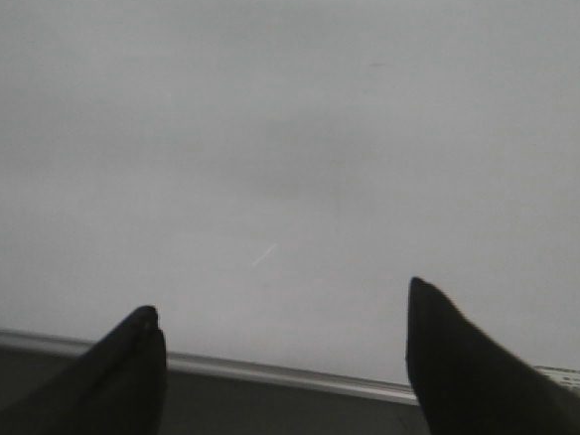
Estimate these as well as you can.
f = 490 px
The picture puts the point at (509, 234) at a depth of 0.34 m.
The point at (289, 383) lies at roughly 0.41 m from the camera.
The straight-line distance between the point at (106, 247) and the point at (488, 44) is 0.30 m.
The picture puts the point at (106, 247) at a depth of 0.37 m.
